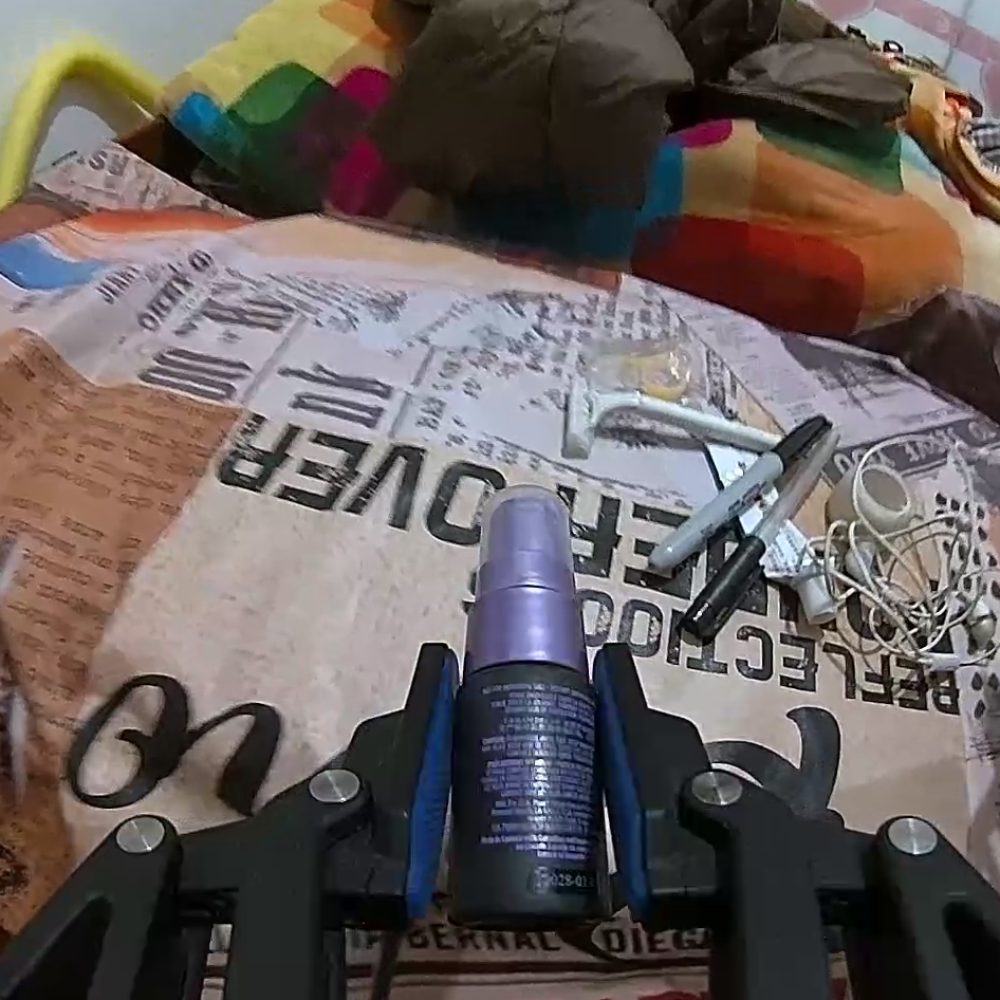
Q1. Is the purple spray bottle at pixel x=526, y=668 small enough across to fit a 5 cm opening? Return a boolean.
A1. true

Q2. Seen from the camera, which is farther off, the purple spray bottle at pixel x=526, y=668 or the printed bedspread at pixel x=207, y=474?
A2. the printed bedspread

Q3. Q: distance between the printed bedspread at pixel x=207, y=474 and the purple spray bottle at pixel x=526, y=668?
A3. ~0.196 m

